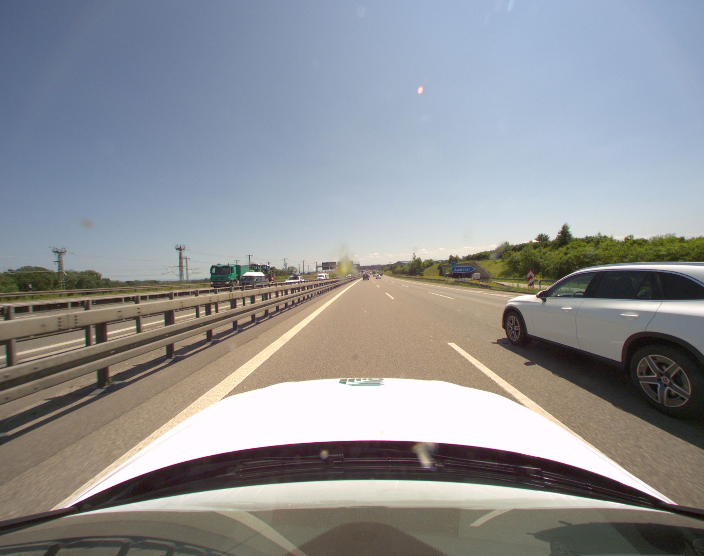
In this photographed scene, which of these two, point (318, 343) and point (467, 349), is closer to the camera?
point (467, 349)

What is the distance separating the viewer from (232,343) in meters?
6.45

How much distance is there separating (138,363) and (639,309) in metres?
7.58

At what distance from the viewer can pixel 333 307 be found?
43.3ft

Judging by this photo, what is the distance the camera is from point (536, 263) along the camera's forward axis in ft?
186

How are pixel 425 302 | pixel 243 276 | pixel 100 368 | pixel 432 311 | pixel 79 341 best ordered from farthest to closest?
pixel 243 276
pixel 425 302
pixel 432 311
pixel 79 341
pixel 100 368

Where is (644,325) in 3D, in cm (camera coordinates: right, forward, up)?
(334, 307, -54)

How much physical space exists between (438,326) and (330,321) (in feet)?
11.0

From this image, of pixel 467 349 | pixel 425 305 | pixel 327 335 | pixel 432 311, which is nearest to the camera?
pixel 467 349

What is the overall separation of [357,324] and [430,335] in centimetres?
250

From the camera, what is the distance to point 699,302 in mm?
2831

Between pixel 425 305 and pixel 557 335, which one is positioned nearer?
pixel 557 335

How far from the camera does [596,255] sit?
37.3 meters

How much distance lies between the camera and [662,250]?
83.1ft

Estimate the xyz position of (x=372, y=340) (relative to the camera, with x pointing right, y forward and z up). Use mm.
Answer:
(472, 6412, -1430)

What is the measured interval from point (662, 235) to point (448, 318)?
128 ft

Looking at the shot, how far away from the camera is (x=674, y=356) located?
2769 millimetres

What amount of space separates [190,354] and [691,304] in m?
7.37

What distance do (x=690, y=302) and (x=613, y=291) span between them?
3.04ft

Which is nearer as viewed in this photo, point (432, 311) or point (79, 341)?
point (79, 341)

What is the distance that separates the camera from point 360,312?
1110 cm

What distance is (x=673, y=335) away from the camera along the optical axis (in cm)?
276

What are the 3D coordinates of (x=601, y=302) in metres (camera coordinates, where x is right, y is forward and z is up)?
(3.54, 3.81, -0.35)
